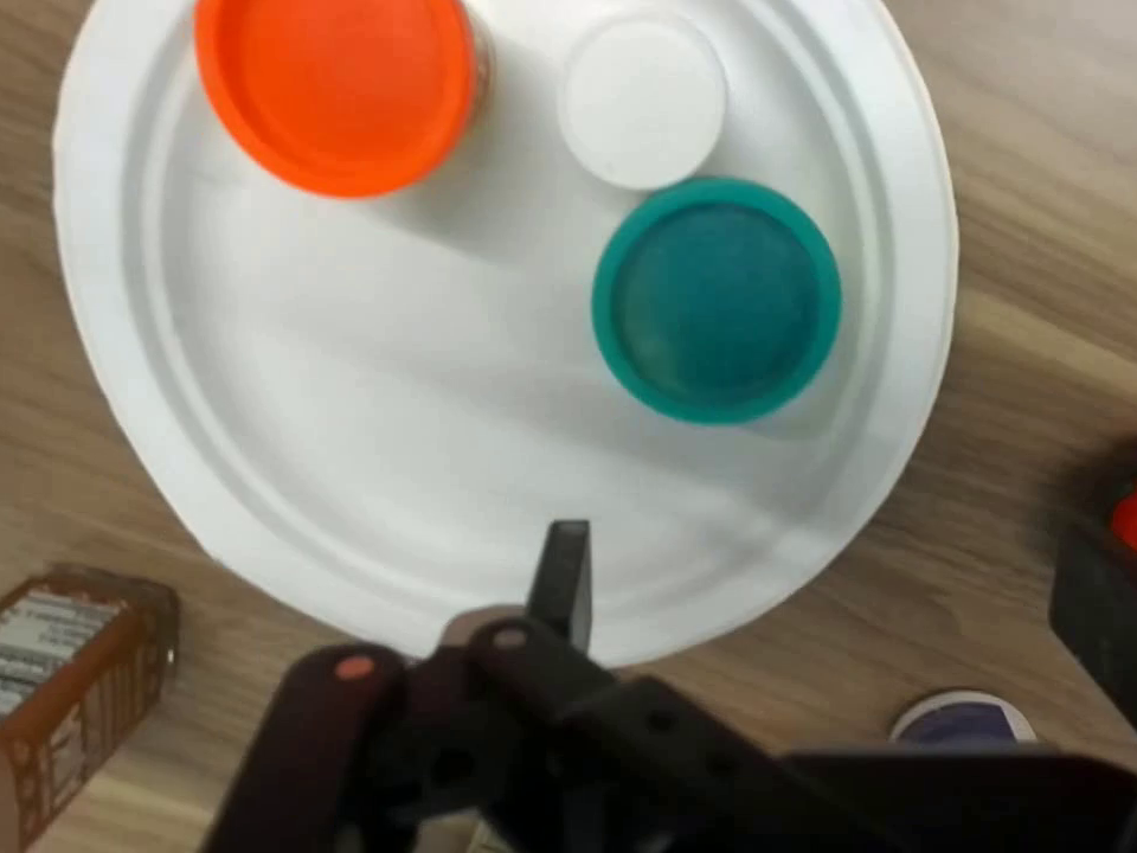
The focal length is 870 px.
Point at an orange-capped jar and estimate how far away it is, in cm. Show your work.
Location: (340, 90)
Edge pixels: (207, 100), (475, 100)
Span in pixels = 475 − 207 = 268 px
Physical span ≈ 5.0 cm
Distance from the camera = focal length × physical span / span in pixels = 870 × 5.0 / 268 = 16.2 cm
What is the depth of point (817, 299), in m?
0.17
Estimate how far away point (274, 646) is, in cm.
28.1
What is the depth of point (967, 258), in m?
0.22
